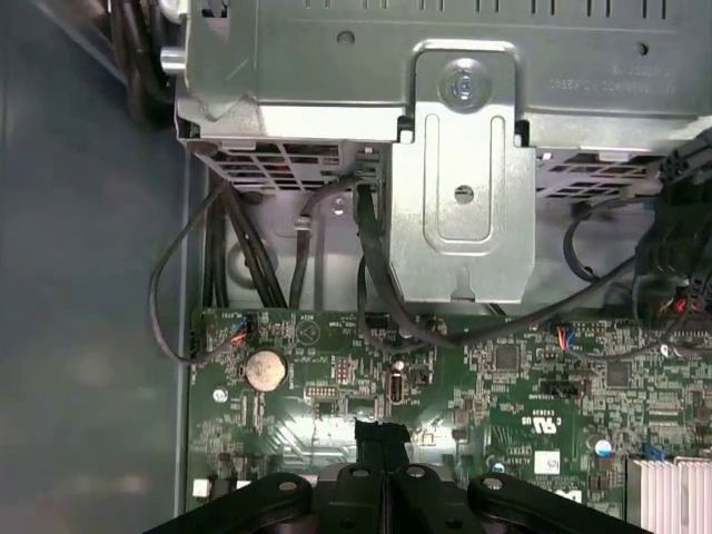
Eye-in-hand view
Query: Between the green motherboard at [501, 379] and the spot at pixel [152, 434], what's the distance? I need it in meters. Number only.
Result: 0.171
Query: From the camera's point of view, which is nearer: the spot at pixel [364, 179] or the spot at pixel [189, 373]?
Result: spot at pixel [364, 179]
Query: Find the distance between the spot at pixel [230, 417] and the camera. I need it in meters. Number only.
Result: 0.229
